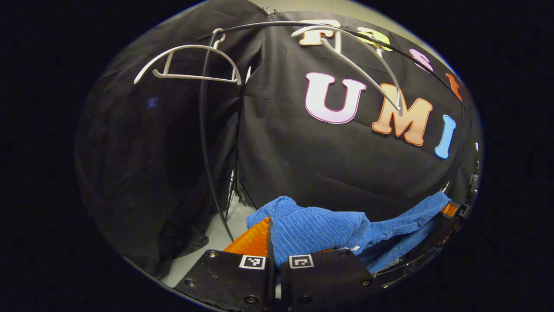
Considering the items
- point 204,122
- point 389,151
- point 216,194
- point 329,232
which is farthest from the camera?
point 389,151

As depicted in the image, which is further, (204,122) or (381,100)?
(381,100)

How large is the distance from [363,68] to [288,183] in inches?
35.22

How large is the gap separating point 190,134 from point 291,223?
21.75 inches

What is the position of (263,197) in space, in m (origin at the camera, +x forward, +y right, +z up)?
(1.016, -0.103, -0.340)

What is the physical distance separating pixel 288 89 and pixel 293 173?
1.820ft

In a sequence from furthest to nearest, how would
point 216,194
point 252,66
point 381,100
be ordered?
point 252,66
point 381,100
point 216,194

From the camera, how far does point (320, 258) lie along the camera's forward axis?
6.1 cm

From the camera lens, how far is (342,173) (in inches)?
27.52

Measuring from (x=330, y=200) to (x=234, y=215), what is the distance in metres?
0.872

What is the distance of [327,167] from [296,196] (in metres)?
0.314

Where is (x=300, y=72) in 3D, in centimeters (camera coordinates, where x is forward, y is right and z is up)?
(61.5, 12.9, 54.1)

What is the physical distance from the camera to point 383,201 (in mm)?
586

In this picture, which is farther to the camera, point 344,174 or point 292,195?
point 292,195

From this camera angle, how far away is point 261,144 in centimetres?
82.5

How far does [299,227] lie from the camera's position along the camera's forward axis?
0.324ft

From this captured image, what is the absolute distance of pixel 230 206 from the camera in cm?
123.9

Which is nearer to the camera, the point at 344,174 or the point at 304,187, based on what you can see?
the point at 344,174

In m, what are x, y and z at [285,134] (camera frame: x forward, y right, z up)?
(0.755, 0.048, 0.149)

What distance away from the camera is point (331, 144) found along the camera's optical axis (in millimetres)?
672

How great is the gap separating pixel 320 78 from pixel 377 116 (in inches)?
14.47

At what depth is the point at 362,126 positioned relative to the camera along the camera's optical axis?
57.5 cm

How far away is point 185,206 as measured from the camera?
2.138ft
